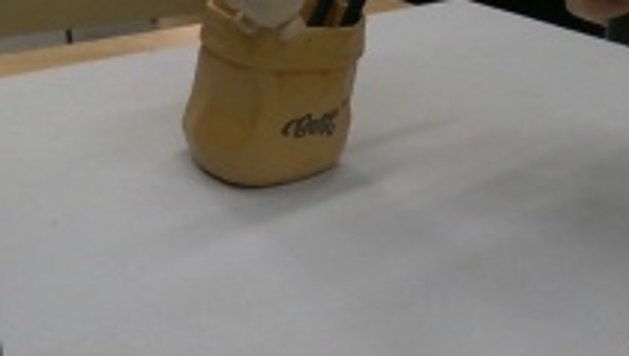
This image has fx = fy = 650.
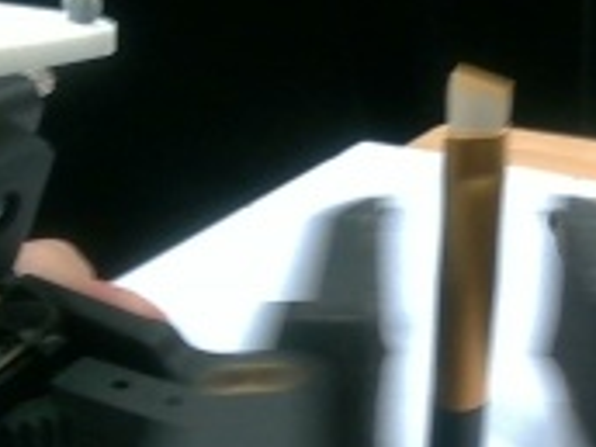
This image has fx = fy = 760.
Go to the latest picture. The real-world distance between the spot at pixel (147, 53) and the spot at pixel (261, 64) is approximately 0.217 metres.
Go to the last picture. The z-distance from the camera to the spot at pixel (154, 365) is 0.150 metres.
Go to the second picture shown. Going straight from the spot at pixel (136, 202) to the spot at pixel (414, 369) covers 0.944 metres.
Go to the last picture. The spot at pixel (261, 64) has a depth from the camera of 1.346 metres.
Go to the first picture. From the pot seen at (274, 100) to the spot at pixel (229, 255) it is 0.075 metres.
